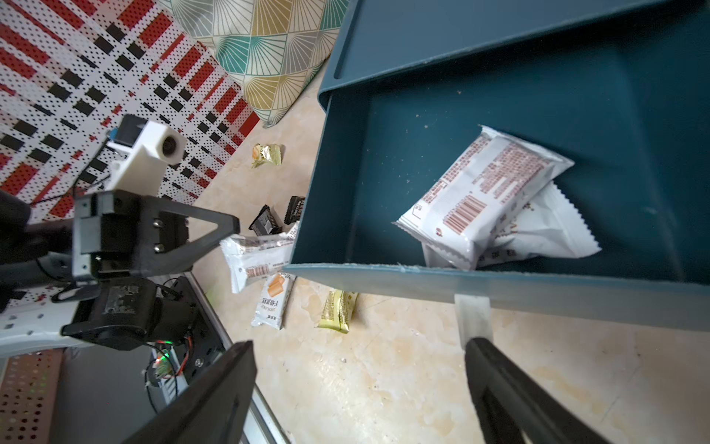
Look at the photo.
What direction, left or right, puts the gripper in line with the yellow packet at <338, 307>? left
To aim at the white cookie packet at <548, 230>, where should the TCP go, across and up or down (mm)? 100 mm to the right, 25 mm up
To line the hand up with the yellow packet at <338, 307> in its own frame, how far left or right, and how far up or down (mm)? 24 mm to the left, 142 mm down
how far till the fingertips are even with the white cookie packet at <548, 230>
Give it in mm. 52 mm
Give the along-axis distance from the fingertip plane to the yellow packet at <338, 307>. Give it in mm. 168 mm
